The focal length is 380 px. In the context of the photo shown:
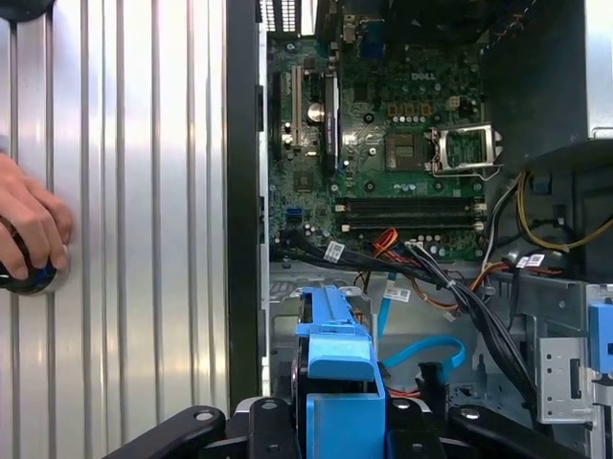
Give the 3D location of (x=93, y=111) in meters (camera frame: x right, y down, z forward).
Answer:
(-0.238, -0.138, 0.425)

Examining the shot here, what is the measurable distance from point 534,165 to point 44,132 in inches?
20.65

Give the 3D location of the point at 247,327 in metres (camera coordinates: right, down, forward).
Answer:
(-0.037, 0.062, 0.250)

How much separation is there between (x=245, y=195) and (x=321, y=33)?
0.819 feet

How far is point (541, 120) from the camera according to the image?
326 mm

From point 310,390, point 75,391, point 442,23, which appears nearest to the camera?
point 310,390

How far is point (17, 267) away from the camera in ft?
1.180

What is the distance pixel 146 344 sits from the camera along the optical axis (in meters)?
0.422

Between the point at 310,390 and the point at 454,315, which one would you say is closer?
the point at 310,390

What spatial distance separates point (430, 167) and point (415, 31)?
136 millimetres

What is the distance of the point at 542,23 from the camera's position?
325mm

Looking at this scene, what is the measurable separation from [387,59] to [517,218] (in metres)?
0.221

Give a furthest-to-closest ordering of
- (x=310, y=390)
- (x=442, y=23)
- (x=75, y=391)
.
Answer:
(x=75, y=391) > (x=442, y=23) > (x=310, y=390)

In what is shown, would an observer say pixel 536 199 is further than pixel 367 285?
Yes

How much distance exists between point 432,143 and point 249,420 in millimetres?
376

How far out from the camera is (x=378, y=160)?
413 millimetres

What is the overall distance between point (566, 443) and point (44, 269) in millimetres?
497

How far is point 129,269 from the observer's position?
0.424 meters

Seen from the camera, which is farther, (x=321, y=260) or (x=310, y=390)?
(x=321, y=260)

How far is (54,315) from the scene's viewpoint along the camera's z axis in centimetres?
42.4

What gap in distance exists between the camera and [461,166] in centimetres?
39.9

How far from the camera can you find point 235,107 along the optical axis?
251 mm

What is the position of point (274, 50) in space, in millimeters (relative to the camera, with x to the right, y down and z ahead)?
(-32, -201, 413)
